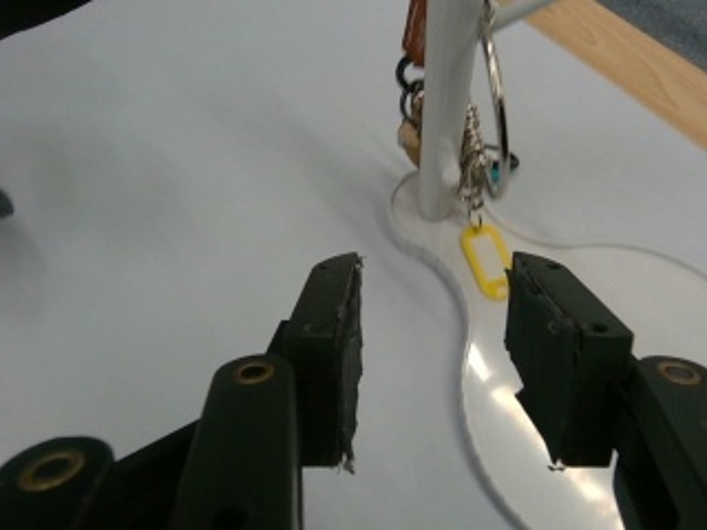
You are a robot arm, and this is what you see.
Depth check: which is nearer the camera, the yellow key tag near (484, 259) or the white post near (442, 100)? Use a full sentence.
In the depth comparison of the yellow key tag near (484, 259) and the white post near (442, 100), the closer one is the white post.
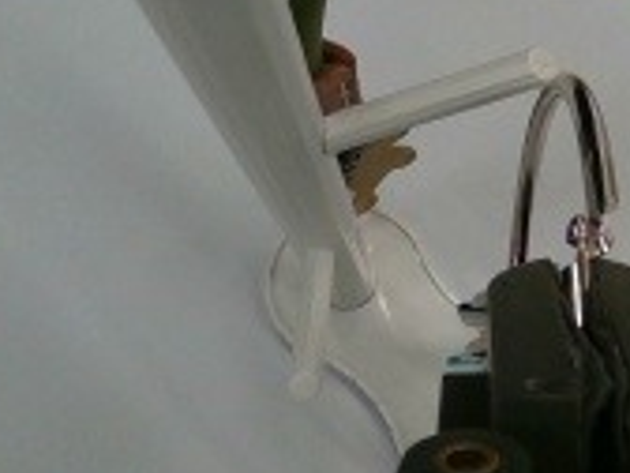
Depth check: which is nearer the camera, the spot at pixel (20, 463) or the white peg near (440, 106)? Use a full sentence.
In the depth comparison of the spot at pixel (20, 463) and the white peg near (440, 106), the closer one is the white peg near (440, 106).
